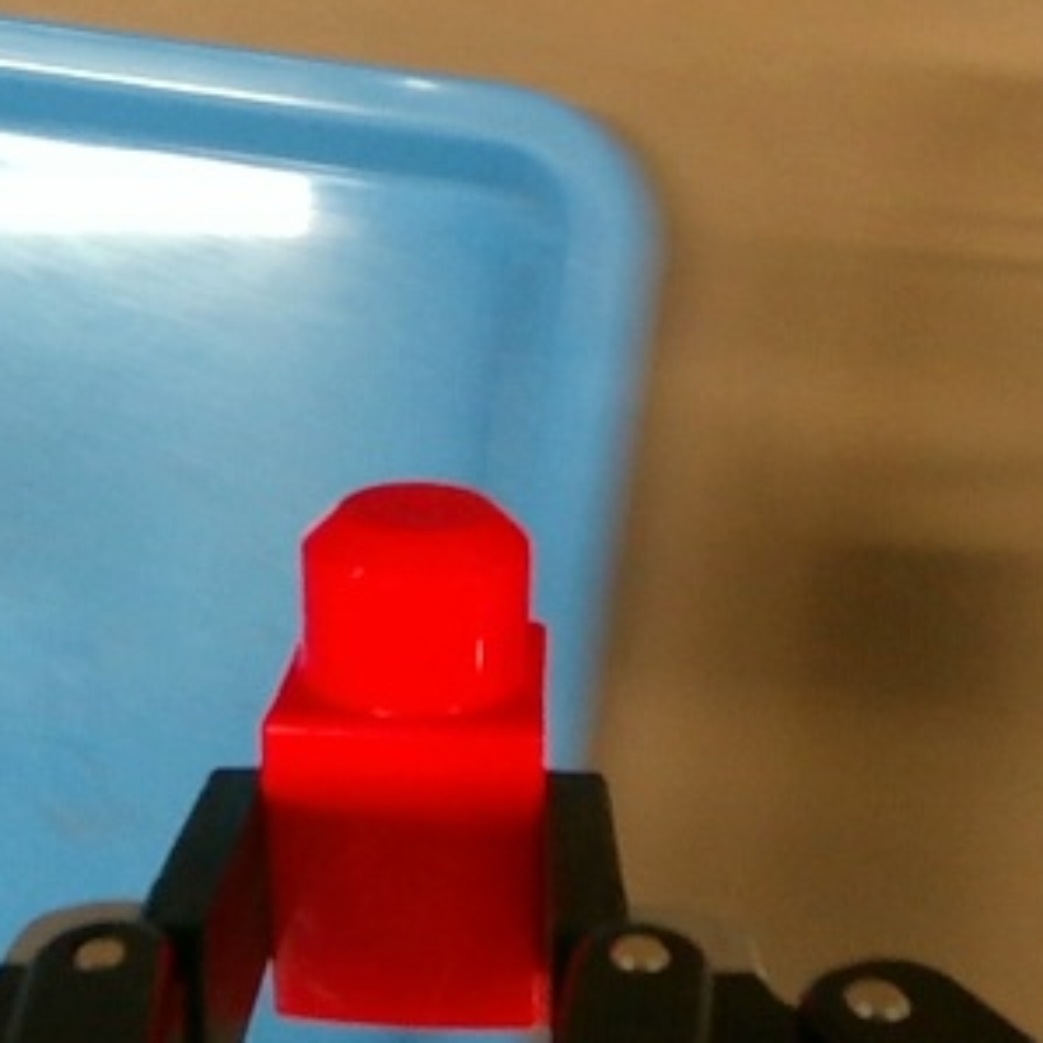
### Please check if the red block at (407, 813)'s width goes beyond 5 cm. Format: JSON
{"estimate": false}

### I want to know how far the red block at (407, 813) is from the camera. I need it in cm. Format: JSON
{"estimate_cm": 14.6}

